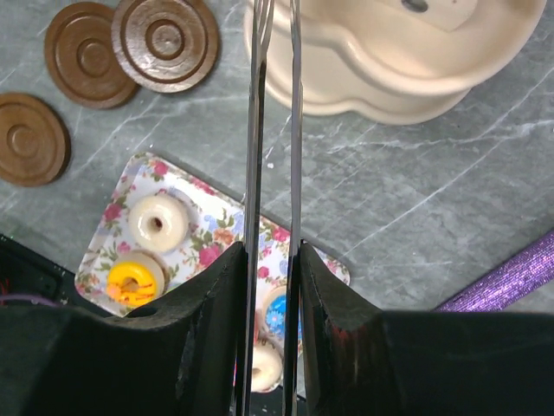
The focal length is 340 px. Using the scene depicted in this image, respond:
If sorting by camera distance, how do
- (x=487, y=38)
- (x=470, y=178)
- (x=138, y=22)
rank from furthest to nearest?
(x=470, y=178), (x=138, y=22), (x=487, y=38)

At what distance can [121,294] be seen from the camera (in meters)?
0.411

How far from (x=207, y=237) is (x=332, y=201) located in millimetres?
158

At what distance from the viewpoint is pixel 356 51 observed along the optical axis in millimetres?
221

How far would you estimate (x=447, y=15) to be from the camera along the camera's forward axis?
21.1 cm

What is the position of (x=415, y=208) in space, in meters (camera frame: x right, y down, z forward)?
(0.155, 0.003, 0.398)

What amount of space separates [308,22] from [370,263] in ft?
0.946

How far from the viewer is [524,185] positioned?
1.260ft

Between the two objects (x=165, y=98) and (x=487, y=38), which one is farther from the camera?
(x=165, y=98)

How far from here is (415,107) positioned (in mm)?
361

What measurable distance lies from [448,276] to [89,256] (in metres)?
0.446

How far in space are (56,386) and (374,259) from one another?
40.8 centimetres

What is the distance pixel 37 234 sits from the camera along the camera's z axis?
1.433ft

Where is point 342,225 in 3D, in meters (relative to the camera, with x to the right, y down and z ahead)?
(0.070, 0.023, 0.408)

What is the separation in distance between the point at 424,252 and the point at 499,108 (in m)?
0.180

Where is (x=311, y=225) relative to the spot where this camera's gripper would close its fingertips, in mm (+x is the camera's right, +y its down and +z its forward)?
(39, 5, 261)

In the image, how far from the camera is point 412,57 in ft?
0.749

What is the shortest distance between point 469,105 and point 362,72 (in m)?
0.207

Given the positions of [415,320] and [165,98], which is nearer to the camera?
[415,320]

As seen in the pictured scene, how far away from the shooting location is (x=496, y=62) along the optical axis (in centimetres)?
22.0

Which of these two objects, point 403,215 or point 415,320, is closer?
point 415,320

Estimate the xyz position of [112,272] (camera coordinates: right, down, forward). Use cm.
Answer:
(-20.5, 8.0, 40.8)

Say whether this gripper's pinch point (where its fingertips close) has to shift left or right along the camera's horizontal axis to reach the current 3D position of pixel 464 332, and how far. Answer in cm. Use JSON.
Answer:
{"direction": "right", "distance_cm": 2.3}

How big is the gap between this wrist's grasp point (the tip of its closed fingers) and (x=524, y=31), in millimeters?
217

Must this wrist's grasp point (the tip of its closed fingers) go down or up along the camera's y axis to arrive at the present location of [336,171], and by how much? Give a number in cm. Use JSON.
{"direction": "up", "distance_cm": 5.9}

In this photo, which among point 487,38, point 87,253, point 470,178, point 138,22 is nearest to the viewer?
point 487,38

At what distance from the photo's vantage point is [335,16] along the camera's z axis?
22.4cm
